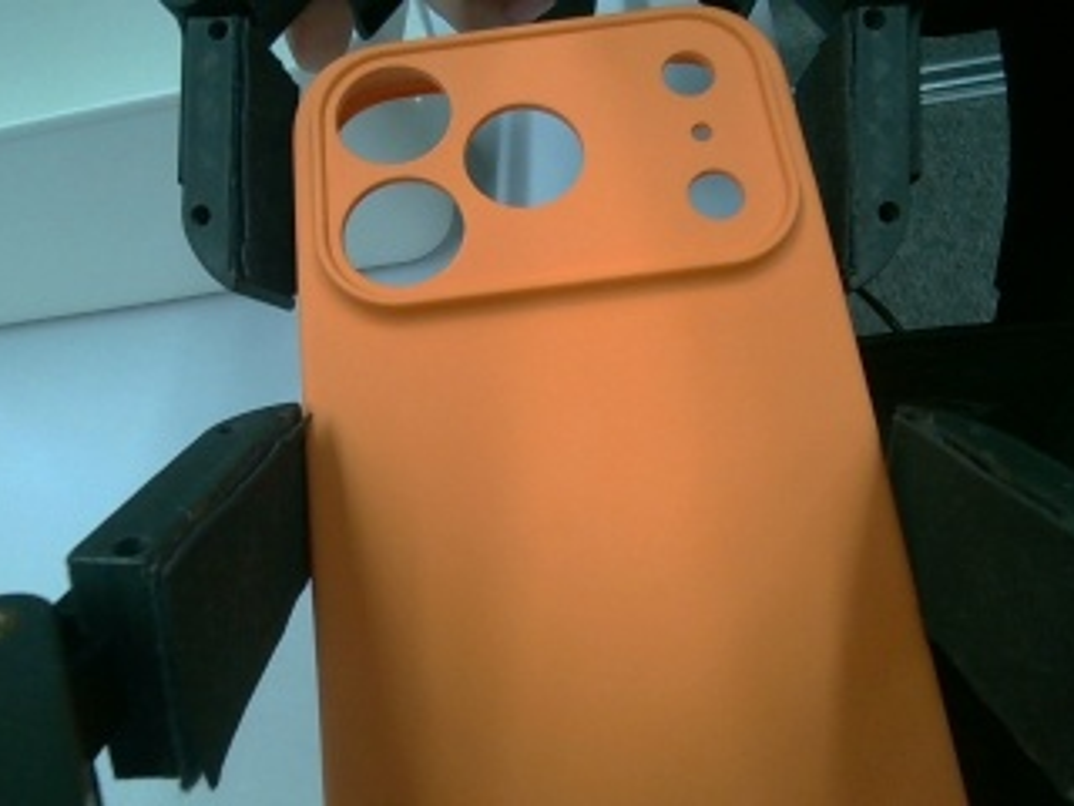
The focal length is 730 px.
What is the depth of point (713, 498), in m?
0.085
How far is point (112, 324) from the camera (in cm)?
30.7
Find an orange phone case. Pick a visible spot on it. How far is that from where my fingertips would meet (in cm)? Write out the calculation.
Where the fingertips would meet: pixel (579, 451), depth ≈ 11.4 cm
Orange phone case: pixel (619, 626), depth ≈ 8.1 cm
Forward = object depth - fingertip depth = 8.1 - 11.4 = -3.3 cm
Right of the fingertips ≈ 0.2 cm
Down from the fingertips ≈ 1.7 cm
Straight-line distance = √(forward² + right² + down²) = √((-3.3)² + 0.2² + 1.7²) = 3.7 cm
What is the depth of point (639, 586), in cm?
8.2
